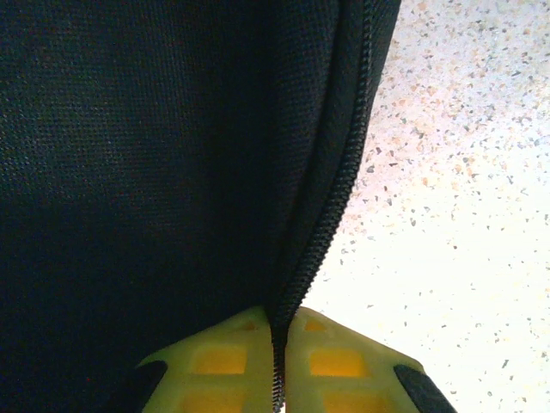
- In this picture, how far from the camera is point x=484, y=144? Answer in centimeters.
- around 17.1 centimeters
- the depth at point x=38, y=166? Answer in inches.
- around 4.7 inches
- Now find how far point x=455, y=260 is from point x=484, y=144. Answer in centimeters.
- around 6.1 centimeters
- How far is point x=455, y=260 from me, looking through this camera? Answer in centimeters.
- around 17.0 centimeters
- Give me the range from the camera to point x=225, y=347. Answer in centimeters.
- around 7.1 centimeters
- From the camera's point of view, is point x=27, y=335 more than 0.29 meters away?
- no
